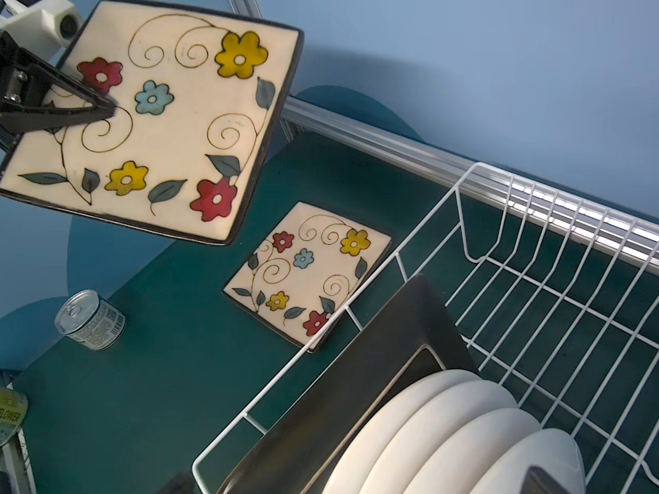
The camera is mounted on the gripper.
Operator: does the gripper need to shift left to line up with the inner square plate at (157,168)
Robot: Yes
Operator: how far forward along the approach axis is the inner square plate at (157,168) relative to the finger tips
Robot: 23.7 cm or so.
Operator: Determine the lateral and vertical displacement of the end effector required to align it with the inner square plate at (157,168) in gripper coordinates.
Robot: Move the gripper 15.4 cm to the left and 3.8 cm up.
